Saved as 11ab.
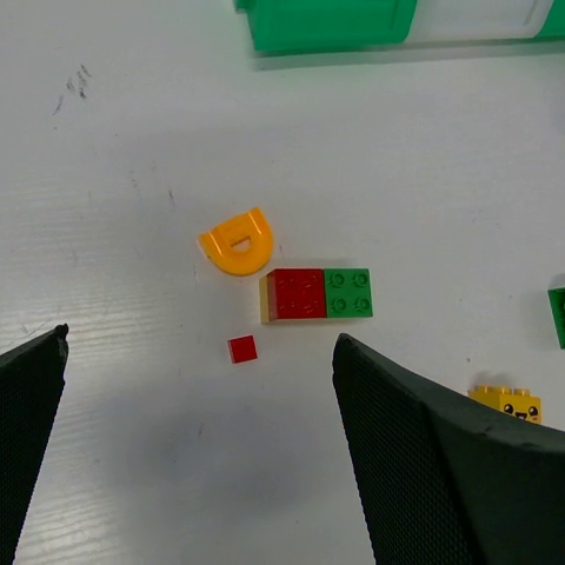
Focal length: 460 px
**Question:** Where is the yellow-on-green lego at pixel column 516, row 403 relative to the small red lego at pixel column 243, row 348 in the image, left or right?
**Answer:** Right

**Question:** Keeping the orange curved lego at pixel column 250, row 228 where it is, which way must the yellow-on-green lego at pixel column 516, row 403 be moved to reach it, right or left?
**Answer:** Left

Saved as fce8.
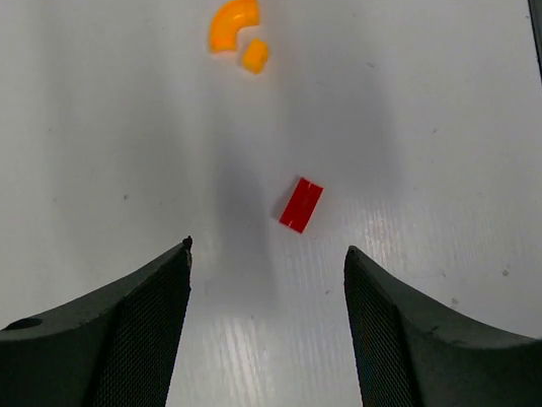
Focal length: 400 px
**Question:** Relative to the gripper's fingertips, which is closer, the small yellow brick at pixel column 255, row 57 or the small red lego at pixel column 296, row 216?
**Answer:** The small red lego

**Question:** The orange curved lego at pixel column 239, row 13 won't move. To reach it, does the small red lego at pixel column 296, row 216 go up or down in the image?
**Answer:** Up

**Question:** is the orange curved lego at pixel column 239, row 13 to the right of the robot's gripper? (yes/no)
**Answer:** No

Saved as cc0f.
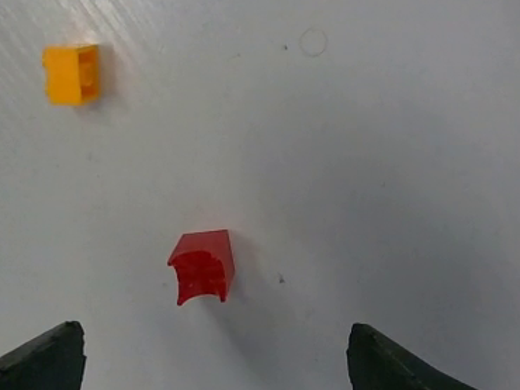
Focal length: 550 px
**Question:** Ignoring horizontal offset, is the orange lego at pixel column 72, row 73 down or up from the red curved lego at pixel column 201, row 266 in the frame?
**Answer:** Up

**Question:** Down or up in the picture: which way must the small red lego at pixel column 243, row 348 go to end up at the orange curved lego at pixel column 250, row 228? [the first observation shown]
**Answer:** Up

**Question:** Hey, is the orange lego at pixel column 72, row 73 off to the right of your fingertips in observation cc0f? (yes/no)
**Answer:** No

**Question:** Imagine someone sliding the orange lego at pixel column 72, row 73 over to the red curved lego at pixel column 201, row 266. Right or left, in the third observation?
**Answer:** Right

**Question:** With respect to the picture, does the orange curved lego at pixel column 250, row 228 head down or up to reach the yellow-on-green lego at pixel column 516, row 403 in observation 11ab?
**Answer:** Down

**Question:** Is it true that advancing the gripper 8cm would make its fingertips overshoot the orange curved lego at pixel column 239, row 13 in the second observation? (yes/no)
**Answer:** No

